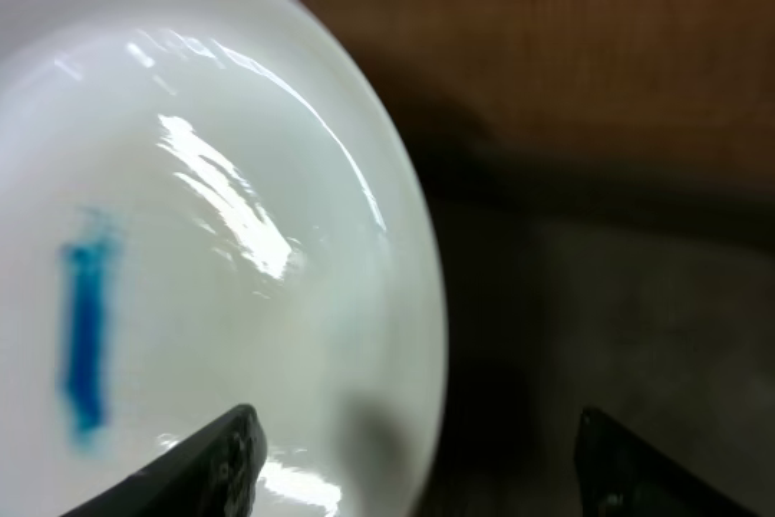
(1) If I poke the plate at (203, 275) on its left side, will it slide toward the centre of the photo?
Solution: Yes
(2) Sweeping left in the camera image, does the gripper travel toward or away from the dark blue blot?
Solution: Toward
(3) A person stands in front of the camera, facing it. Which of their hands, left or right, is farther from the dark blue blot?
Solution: Left
